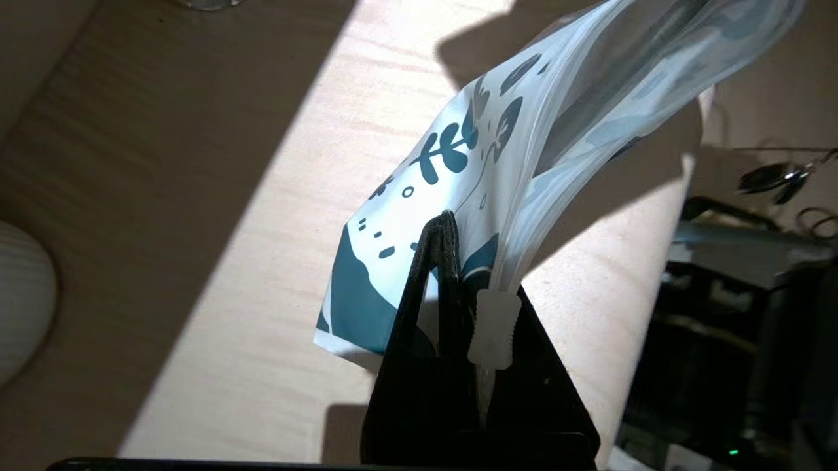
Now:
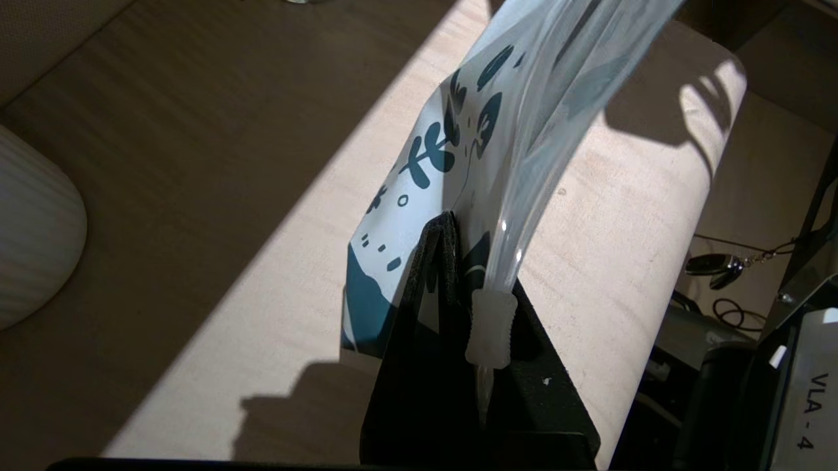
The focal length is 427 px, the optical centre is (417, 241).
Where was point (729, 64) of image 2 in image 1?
out of view
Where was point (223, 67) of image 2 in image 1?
[155, 95]
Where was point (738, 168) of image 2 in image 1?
[815, 52]
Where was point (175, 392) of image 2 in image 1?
[156, 419]
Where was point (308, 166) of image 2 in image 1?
[248, 176]
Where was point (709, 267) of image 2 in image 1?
[767, 181]
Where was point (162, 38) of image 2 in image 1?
[96, 81]
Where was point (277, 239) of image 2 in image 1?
[229, 256]
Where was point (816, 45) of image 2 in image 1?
out of view
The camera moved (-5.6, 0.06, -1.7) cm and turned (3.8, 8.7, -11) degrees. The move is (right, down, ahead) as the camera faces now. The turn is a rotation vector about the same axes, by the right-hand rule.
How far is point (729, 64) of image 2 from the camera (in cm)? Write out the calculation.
Match in image 1: out of view, so can't triangulate
Depth: about 29.1 cm
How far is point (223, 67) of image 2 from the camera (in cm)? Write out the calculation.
Match in image 1: (155, 95)
Lens distortion: small
Corrected for the turn = (155, 95) rotated by (-3.8, -8.7, 11) degrees = (99, 55)
Disparity in x = 99 - 223 = -124 px
Pixels from centre = 99 - 417 = -318 px
Depth = (focal length * move right - pixels from centre * move ahead) / disparity = (427 * (-5.6) - (-318) * (-1.7)) / (-124) = (-2391.2 - 540.6) / (-124) = -2931.8 / (-124) = 23.6 cm
